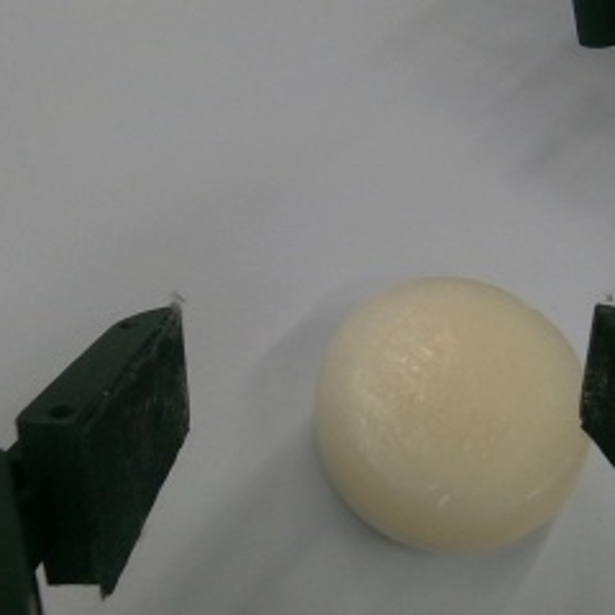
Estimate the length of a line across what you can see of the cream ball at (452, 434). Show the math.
Physical size ≈ 6.5 cm
Opposite edges: (452, 278), (452, 549)
Size in the image = 549 - 278 = 271 px
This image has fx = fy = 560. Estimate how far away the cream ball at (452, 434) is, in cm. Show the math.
Distance from the camera = focal length * physical size / size in the image = 560 * 6.5 / 271 = 13.4 cm
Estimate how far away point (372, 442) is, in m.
0.125
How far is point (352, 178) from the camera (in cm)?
21.1
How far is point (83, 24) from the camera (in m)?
0.257
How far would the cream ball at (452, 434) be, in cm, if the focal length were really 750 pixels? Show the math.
Distance from the camera = focal length * physical size / size in the image = 750 * 6.5 / 271 = 18.0 cm
